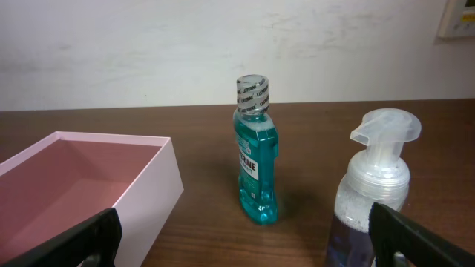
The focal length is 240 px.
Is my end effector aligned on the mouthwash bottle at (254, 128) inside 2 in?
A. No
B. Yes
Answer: B
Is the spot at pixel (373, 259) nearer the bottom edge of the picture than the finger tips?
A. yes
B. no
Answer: A
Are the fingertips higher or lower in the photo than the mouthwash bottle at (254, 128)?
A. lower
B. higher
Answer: A
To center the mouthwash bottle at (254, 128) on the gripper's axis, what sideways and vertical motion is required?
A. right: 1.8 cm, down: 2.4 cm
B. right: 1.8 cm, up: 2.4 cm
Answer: A
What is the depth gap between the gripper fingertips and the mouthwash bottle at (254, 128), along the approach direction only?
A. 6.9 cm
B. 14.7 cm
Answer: B
